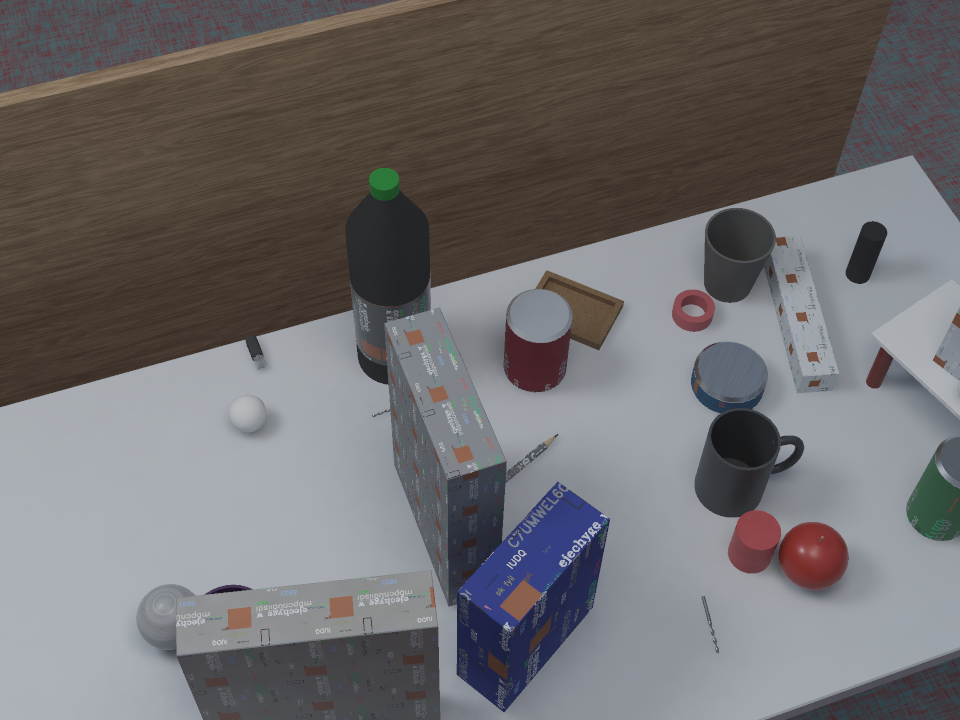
Depth estimate for the can at column 537, row 340, please. Measure in cm. Leave out the unit. 155
How far does the plug at column 255, row 351 lie from the point of view of this shot, in cm? Leave out the unit. 165
Could you estimate how far the box at column 314, row 650 is from the camera, in cm? Leave out the unit. 118
Work out how far point column 580, row 309 is from the camera's viewpoint. Measure in cm. Leave out the unit. 171
In three-dimensional space, how far apart are the box at column 314, row 650 and point column 668, row 307, in cm? Leave out the unit. 72
Say which is more distant from the camera: point column 668, row 307 or point column 422, row 438. point column 668, row 307
